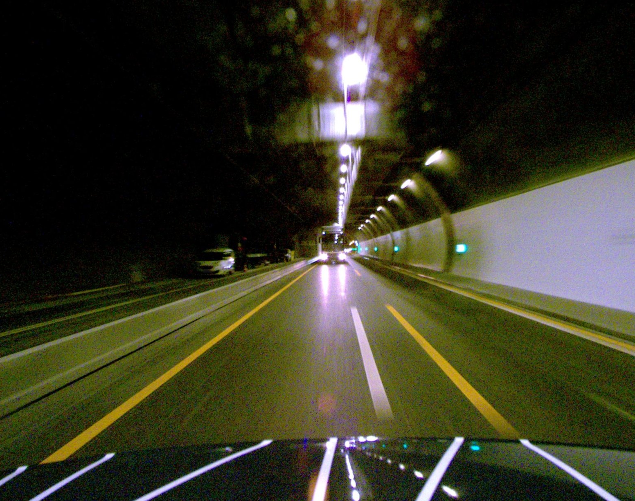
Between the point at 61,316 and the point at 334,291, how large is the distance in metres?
8.77

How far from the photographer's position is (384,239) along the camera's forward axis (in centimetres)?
4672

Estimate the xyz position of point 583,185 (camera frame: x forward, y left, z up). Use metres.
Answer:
(8.43, -6.24, 1.52)

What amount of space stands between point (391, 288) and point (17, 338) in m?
11.3

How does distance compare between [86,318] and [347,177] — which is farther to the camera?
[347,177]

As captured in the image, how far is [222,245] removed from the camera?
29.7 m

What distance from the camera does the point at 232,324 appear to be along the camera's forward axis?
8705 millimetres

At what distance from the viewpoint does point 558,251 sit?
9813 mm

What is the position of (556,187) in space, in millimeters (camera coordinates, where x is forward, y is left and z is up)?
(9446, -6262, 1637)

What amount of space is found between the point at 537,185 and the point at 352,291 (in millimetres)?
7107

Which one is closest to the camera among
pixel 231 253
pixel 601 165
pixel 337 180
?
pixel 601 165

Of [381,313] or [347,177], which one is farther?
[347,177]

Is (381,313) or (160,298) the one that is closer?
(381,313)

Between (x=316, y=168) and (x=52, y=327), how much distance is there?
22703 mm

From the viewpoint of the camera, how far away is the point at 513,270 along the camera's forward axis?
39.9 ft

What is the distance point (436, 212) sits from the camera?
2073cm

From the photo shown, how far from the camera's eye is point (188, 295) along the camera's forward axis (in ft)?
49.1

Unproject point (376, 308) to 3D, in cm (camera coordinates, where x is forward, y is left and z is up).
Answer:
(1008, -164, -159)

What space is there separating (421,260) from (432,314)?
58.0 ft

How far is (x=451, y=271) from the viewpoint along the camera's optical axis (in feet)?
61.5

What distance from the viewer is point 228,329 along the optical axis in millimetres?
8080

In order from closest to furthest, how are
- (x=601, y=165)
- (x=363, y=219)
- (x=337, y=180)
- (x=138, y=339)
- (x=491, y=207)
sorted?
(x=138, y=339) < (x=601, y=165) < (x=491, y=207) < (x=337, y=180) < (x=363, y=219)

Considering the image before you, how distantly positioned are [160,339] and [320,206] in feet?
165
